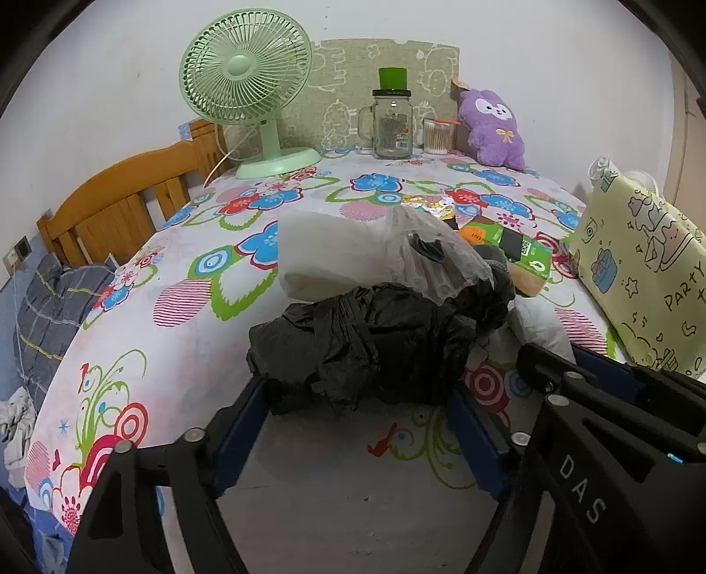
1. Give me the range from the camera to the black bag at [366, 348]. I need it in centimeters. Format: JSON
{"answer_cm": 9.7}
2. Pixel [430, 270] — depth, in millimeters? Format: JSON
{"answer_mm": 112}
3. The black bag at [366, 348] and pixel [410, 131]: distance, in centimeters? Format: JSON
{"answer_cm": 47.7}
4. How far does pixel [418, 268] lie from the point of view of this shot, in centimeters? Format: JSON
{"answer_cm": 11.3}
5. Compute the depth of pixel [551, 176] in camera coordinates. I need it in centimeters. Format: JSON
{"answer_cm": 57.7}
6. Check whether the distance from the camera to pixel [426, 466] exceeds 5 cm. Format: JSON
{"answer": true}
